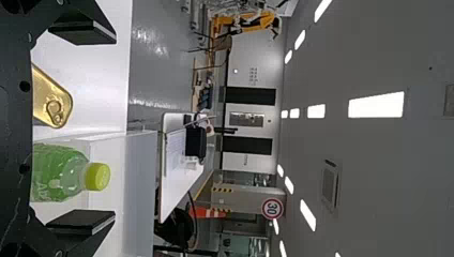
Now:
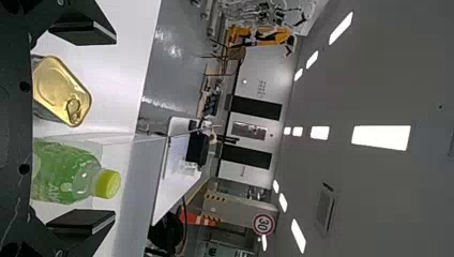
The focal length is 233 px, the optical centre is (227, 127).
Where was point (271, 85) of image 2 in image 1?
[262, 70]
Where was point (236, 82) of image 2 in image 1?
[227, 73]
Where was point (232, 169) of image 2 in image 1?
[235, 160]
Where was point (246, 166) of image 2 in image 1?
[248, 155]
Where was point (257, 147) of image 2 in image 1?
[256, 134]
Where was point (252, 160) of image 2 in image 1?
[253, 148]
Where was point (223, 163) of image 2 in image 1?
[225, 155]
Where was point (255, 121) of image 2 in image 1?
[251, 109]
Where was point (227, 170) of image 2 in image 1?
[230, 161]
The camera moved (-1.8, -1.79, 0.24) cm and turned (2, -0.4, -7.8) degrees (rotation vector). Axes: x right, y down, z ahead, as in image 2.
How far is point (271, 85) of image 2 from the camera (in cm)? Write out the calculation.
Same point in image 1: (262, 70)
Lens distortion: small
Corrected for the turn = (262, 70) rotated by (-2, 0.4, 7.8) degrees = (270, 84)
Disparity in x = 270 - 271 = -1 px, too small to triangulate
Depth ≈ 832.4 cm
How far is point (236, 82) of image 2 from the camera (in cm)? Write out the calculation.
Same point in image 1: (227, 73)
Lens distortion: small
Corrected for the turn = (227, 73) rotated by (-2, 0.4, 7.8) degrees = (235, 82)
Disparity in x = 235 - 236 = -1 px, too small to triangulate
Depth ≈ 810.3 cm
